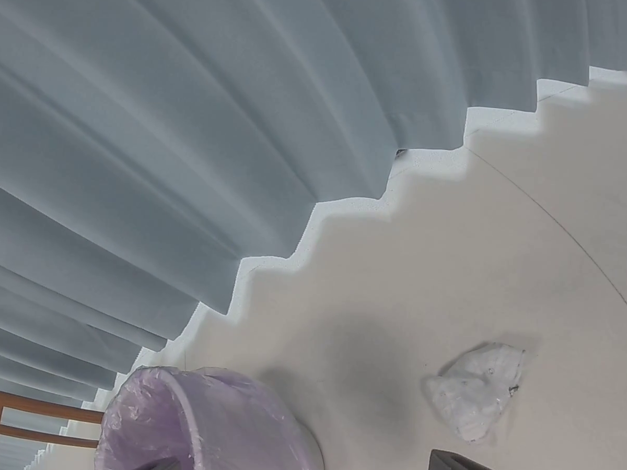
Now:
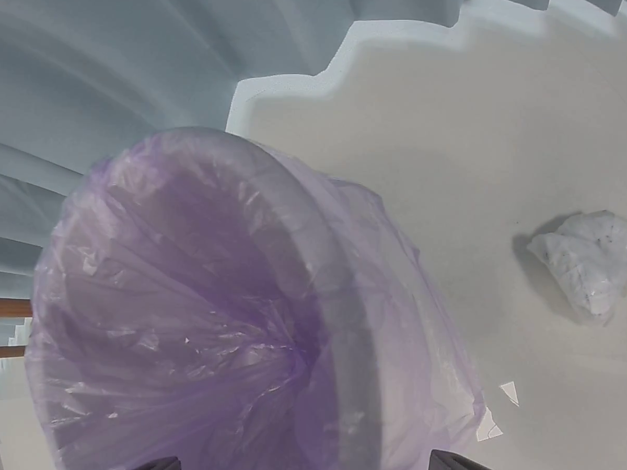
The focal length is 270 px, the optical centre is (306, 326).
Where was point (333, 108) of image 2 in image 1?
[299, 284]
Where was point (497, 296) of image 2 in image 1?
[408, 427]
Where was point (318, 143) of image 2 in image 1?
[289, 313]
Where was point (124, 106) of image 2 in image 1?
[163, 279]
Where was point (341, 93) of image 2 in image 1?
[305, 271]
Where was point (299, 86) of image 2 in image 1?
[280, 265]
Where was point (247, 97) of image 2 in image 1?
[248, 270]
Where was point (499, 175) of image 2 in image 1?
[411, 327]
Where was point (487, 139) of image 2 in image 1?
[403, 297]
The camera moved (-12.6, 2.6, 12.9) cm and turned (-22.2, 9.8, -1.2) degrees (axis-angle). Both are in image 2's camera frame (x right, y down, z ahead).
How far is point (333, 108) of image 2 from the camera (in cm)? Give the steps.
Match in image 1: (299, 284)
Lens distortion: too large to triangulate
Estimated depth: about 30.2 cm
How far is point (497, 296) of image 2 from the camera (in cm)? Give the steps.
Match in image 1: (408, 427)
Lens distortion: too large to triangulate
Estimated depth: about 24.3 cm
